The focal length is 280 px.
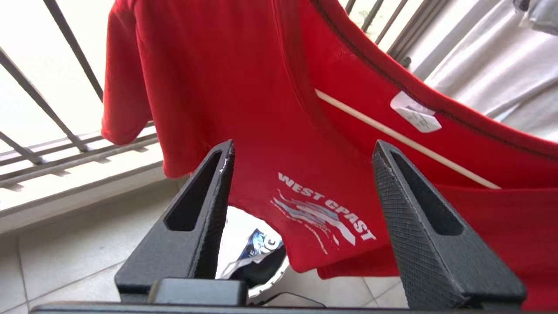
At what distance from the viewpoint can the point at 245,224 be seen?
869 millimetres

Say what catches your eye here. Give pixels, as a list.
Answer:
- laundry basket (272, 281)

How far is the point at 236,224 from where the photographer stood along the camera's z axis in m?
0.88

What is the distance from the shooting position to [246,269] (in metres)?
0.85

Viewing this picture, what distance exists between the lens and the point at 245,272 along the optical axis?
0.86 metres
